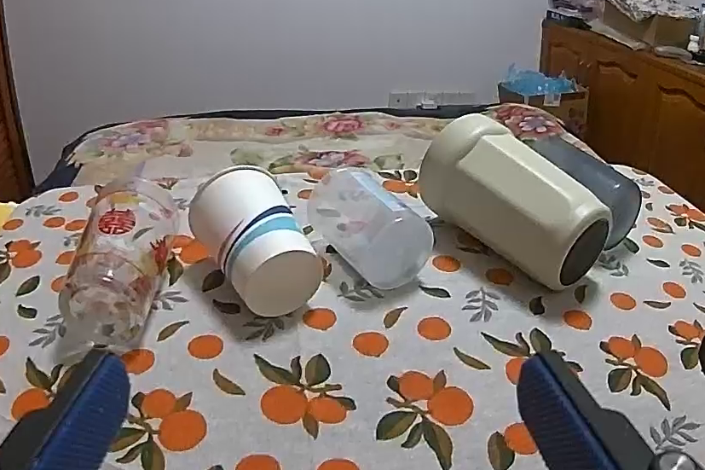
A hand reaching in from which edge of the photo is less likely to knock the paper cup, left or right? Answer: Right.
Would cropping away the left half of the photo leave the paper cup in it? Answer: No.
